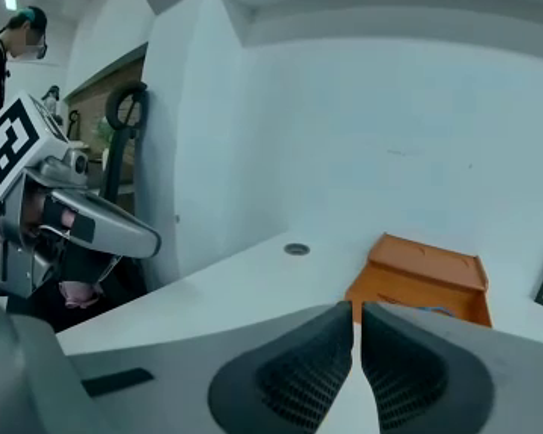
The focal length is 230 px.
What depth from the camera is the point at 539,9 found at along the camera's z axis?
169 mm

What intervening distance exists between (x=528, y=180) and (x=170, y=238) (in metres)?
1.177

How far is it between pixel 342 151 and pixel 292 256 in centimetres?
34.0

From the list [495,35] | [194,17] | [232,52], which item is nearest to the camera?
[495,35]

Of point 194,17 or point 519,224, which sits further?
point 194,17

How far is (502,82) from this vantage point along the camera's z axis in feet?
1.027

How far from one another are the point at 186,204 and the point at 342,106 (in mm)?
649

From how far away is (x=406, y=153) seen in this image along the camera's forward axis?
1.728 ft

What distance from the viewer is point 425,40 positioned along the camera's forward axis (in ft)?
1.355

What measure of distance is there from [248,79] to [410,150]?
26.16 inches

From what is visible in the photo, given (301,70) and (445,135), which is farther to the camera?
(301,70)

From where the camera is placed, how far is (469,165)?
0.423 m

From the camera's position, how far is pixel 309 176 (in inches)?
28.86

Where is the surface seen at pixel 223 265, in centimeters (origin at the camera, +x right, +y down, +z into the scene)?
(-11.7, 11.5, 57.4)

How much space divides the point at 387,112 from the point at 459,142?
8.57 inches

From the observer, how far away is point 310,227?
77.1cm

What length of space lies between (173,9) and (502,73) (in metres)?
1.216

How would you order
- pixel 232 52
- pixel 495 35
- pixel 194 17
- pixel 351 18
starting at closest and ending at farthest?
pixel 495 35
pixel 351 18
pixel 194 17
pixel 232 52

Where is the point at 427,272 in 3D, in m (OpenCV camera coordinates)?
(0.333, 0.138, 0.425)

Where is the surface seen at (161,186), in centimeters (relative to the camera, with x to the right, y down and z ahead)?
(-42.1, -10.4, 88.6)

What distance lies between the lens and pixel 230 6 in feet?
2.275

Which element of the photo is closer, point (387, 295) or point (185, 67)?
point (387, 295)

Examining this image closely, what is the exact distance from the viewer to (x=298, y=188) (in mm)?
768
